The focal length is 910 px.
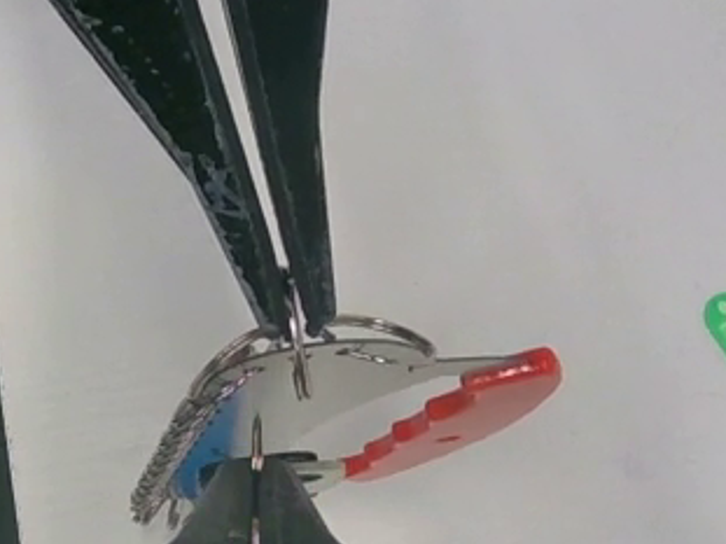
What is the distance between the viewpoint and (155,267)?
0.352 m

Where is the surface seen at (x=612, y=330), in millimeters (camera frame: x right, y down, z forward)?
(97, 24, 371)

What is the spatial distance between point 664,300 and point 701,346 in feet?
0.076

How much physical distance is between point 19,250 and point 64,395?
2.45 inches

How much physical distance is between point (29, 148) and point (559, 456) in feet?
0.792

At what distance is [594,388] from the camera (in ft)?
1.180

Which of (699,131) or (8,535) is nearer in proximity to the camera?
(8,535)

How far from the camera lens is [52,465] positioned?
314 mm

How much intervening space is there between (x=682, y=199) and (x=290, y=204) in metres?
0.299

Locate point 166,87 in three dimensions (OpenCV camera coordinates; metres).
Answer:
(-0.026, -0.024, 0.123)

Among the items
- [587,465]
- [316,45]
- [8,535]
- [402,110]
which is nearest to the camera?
[316,45]

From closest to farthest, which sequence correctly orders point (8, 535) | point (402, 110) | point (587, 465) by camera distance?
point (8, 535)
point (587, 465)
point (402, 110)

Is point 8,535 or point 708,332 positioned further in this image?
point 708,332

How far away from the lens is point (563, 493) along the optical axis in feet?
1.118

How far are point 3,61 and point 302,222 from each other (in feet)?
0.949

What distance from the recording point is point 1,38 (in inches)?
15.11

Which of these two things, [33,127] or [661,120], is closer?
[33,127]

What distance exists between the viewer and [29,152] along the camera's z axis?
1.193 feet

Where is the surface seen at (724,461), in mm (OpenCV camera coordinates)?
(137, 73, 356)

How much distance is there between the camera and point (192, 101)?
125 mm

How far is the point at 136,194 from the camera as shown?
363 millimetres

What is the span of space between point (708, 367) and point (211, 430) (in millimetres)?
250

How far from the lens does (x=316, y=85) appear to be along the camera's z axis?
13.0 centimetres
